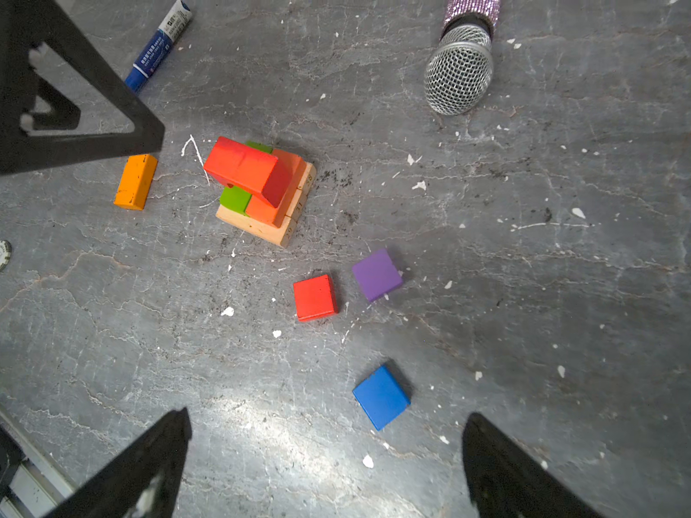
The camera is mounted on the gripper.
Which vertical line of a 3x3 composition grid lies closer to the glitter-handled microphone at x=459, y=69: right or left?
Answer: Right.
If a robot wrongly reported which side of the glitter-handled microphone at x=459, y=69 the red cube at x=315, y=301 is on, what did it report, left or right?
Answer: Right.
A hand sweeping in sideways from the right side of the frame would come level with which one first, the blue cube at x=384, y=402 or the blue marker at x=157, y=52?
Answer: The blue cube.
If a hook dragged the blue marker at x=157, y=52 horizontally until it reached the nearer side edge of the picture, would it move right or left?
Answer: Left.
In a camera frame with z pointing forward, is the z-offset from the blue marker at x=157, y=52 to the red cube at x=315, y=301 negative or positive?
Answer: Negative.
